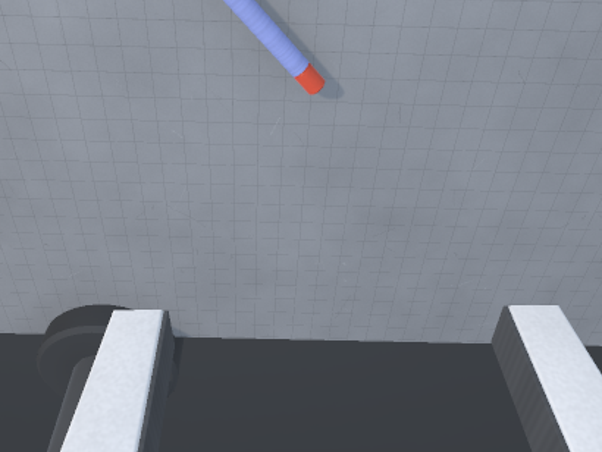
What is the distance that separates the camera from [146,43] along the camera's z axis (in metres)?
0.249

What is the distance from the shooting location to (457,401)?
5.181 feet

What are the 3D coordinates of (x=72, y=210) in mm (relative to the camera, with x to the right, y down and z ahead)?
(-122, -8, 304)

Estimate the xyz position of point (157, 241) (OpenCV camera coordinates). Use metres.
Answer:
(-0.080, 0.009, 0.320)

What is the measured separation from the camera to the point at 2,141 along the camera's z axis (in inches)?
10.87

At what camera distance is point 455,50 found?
25.8cm

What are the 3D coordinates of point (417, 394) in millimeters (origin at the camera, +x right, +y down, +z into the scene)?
(309, 447, 1553)

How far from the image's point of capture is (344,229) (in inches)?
12.58

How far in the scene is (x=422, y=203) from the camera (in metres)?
0.310

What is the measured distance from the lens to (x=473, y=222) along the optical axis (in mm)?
320

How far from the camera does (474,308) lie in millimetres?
364

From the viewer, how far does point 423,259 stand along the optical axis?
336 mm
